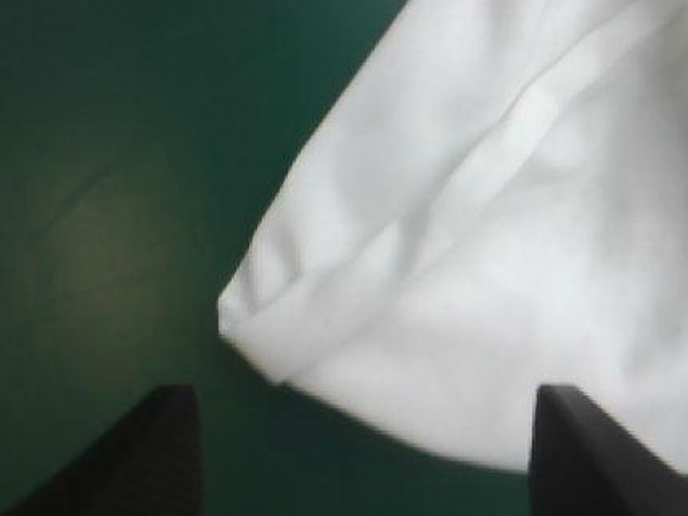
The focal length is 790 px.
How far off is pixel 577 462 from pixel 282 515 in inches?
5.24

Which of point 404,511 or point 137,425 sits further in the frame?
point 404,511

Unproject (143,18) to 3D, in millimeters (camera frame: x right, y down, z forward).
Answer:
(-47, -57, 189)

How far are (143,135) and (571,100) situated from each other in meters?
0.10

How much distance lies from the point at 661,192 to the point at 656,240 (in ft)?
0.04

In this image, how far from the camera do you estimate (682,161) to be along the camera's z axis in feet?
0.61

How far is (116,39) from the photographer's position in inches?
7.51

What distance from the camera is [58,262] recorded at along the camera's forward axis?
205 millimetres

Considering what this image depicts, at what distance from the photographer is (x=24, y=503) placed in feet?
0.28

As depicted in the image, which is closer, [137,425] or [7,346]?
[137,425]

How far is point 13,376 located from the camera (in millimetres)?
212

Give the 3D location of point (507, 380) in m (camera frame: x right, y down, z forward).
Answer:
(0.041, 0.031, 0.200)

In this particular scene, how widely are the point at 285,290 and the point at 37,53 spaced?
3.24 inches

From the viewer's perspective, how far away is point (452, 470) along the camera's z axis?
0.21 m

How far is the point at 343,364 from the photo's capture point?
20.2 centimetres

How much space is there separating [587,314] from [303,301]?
0.229ft

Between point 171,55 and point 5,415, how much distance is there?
0.10m

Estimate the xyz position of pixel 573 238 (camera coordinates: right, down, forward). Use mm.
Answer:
(55, -5, 191)

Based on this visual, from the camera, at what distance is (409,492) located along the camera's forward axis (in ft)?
0.69

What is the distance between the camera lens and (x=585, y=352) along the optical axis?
196 millimetres
